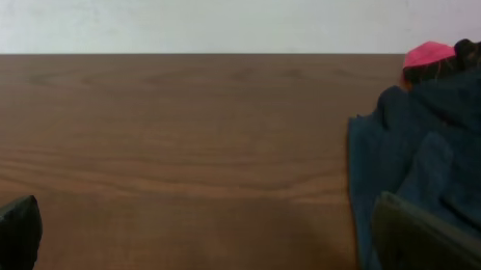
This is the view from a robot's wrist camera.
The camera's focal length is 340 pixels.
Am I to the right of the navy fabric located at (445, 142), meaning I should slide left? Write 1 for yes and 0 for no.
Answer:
0
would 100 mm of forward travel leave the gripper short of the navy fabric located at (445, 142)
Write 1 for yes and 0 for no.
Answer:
1
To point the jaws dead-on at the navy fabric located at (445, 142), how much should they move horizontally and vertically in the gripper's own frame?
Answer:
right by 221 mm and down by 93 mm
